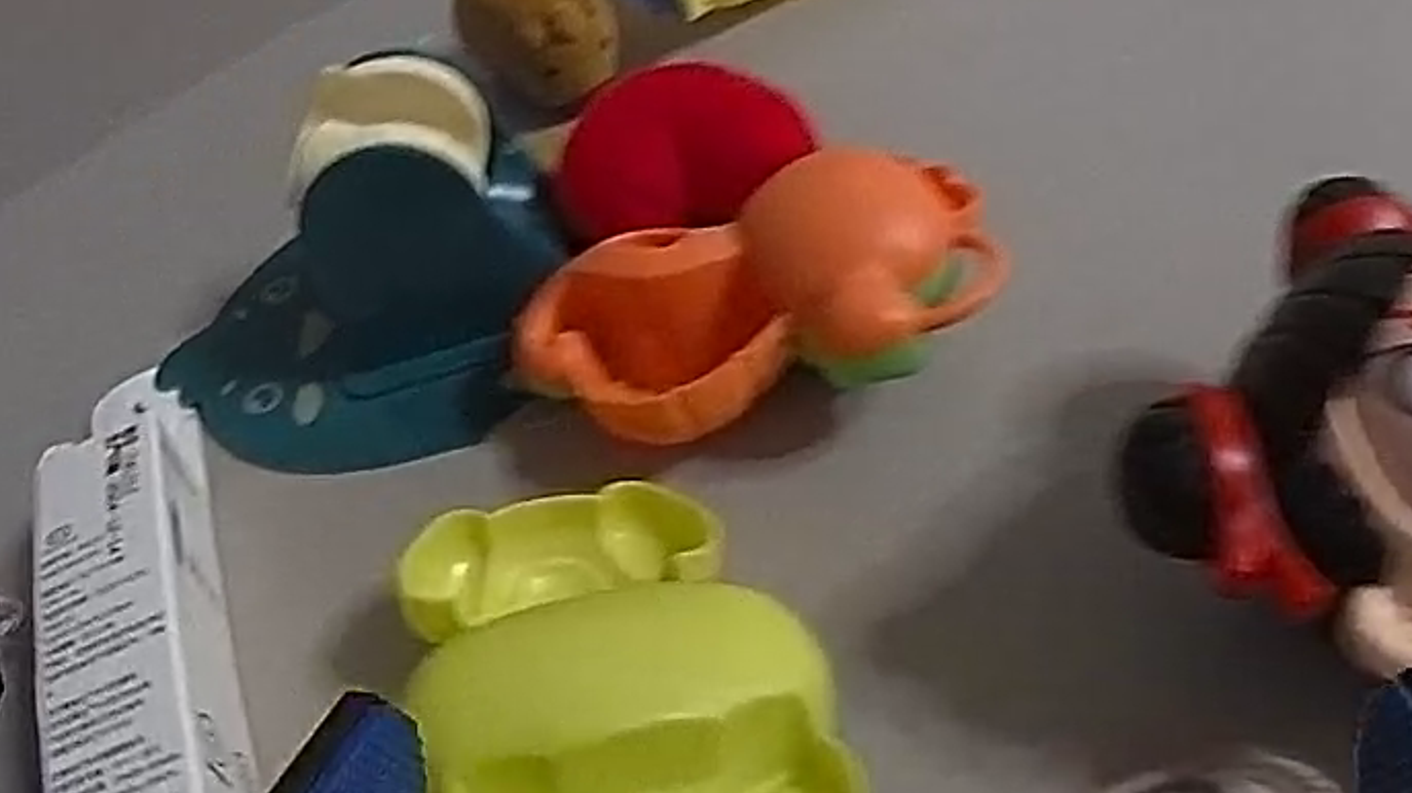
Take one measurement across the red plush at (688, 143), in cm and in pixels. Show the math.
Real span ~ 4.8 cm
Endpoints: (558, 162), (813, 126)
Apparent span = sqrt((813 - 558)**2 + (162 - 126)**2) = 258 px
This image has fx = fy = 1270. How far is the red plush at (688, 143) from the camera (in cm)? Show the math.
Depth = focal length * real span / apparent span = 1270 * 4.8 / 258 = 23.6 cm
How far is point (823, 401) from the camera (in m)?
0.211
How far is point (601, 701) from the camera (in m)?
0.139
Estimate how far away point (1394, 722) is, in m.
0.103
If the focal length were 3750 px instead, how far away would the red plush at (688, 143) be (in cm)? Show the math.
Depth = focal length * real span / apparent span = 3750 * 4.8 / 258 = 69.8 cm
